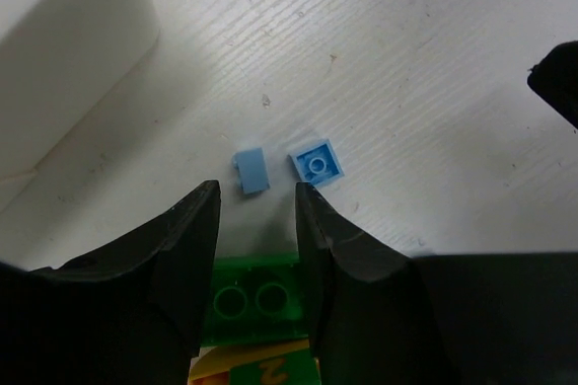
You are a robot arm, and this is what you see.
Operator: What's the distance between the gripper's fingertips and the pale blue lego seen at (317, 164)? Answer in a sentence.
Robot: The Euclidean distance from the gripper fingertips to the pale blue lego seen at (317, 164) is 2.6 cm.
